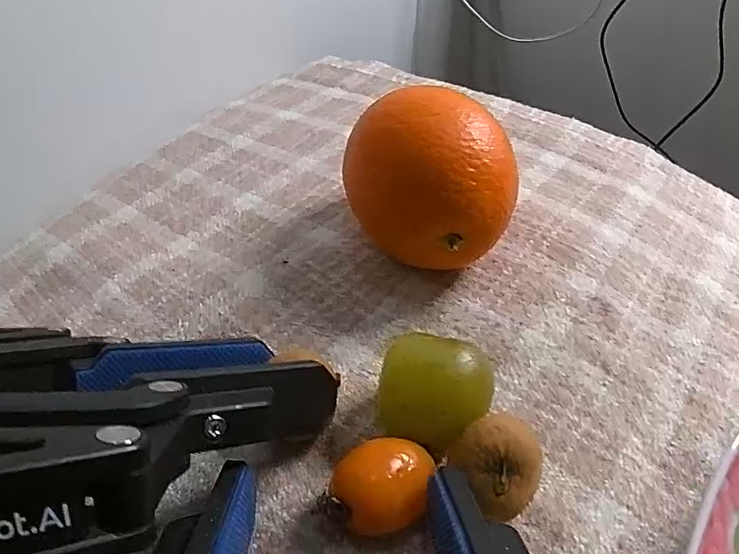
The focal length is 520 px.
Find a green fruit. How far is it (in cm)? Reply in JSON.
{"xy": [437, 383], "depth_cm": 13.3}
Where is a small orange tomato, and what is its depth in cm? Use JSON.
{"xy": [376, 489], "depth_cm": 12.0}
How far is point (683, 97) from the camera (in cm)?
37.3
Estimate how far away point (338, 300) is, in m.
0.186
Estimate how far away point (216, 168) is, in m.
0.257
